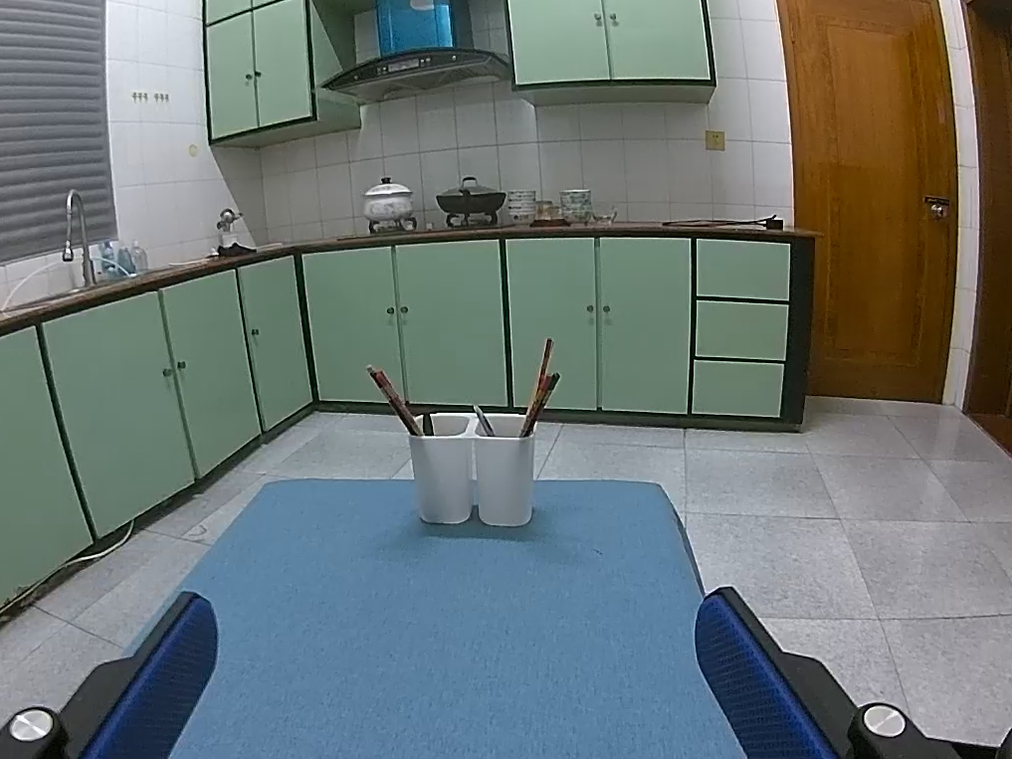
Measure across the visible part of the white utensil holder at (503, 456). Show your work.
Physical span ≈ 14.0 cm
Opposite edges: (500, 526), (505, 414)
Span in the image = sqrt((505 - 500)^2 + (526 - 414)^2) = 112 px
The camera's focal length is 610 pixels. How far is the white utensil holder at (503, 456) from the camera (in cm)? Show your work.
Distance from the camera = focal length * physical span / span in the image = 610 * 14.0 / 112 = 76.2 cm
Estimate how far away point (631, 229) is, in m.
2.15
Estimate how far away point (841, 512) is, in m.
1.60
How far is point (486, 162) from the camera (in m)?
2.75
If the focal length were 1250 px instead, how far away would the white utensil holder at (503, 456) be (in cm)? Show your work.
Distance from the camera = focal length * physical span / span in the image = 1250 * 14.0 / 112 = 156.2 cm
